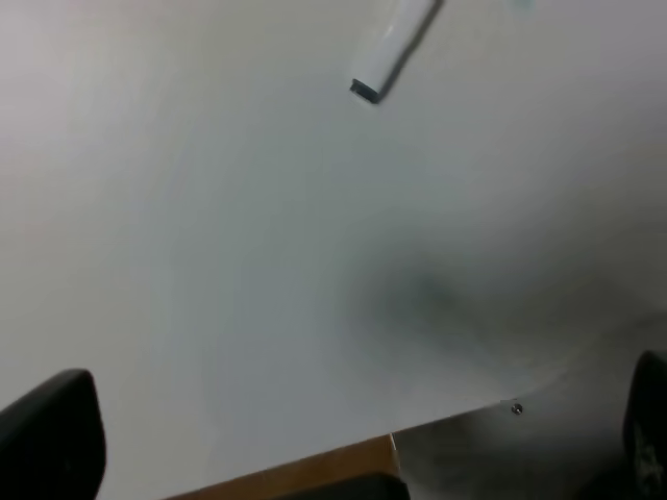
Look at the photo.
[request] How far is the wooden strip at column 314, row 474 to the spot at pixel column 617, row 231 in mm? Number only.
[reply] 203
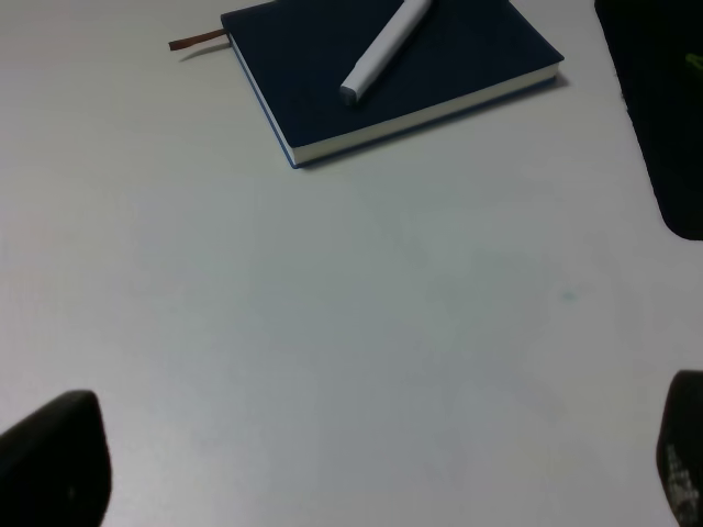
[request] How far is the notebook at column 462, row 55 to the spot at pixel column 411, row 281 in mm? Number only.
[reply] 191
